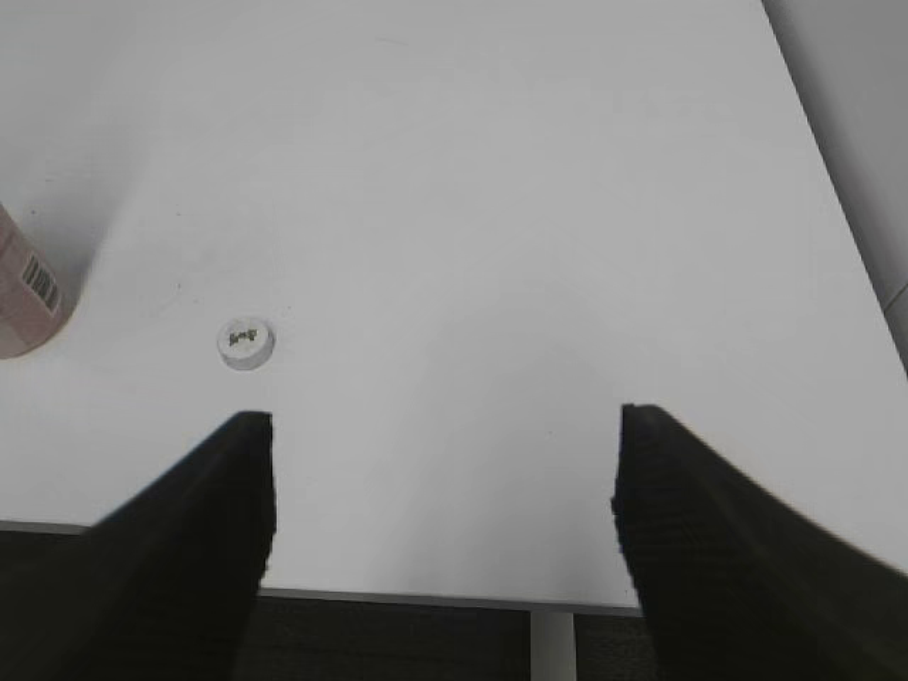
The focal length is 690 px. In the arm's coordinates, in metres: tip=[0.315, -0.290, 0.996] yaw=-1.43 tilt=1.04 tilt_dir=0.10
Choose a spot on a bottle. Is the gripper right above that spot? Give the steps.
Bottle: at (26, 291)
Spot straight below the gripper: (407, 670)
Gap right in the picture ≈ -0.207 m
Gap up in the picture ≈ 0.181 m
Picture right, in the arm's axes = (cos(yaw), sin(yaw)) = (cos(-1.43), sin(-1.43)) = (0.140, -0.990)
Picture up, in the arm's axes = (-sin(yaw), cos(yaw)) = (0.990, 0.140)
Move = gap right × picture right + gap up × picture up = -0.207 × (0.140, -0.990) + 0.181 × (0.990, 0.140) = (0.150, 0.230) m
Target = tip + move = (0.315, -0.290) + (0.150, 0.230) = (0.465, -0.060) m
Distance to move = √(0.150² + 0.230²) = 0.275 m
Lined up (within 0.02 m)? 0.275 ≥ 0.02, so no
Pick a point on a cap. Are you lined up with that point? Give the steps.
Cap: at (246, 341)
Spot straight below the gripper: (407, 670)
Gap right in the picture ≈ -0.094 m
Gap up in the picture ≈ 0.168 m
Picture right, in the arm's axes = (cos(yaw), sin(yaw)) = (cos(-1.43), sin(-1.43)) = (0.140, -0.990)
Picture up, in the arm's axes = (-sin(yaw), cos(yaw)) = (0.990, 0.140)
Move = gap right × picture right + gap up × picture up = -0.094 × (0.140, -0.990) + 0.168 × (0.990, 0.140) = (0.153, 0.117) m
Target = tip + move = (0.315, -0.290) + (0.153, 0.117) = (0.468, -0.173) m
Distance to move = √(0.153² + 0.117²) = 0.193 m
Lined up (within 0.02 m)? 0.193 ≥ 0.02, so no
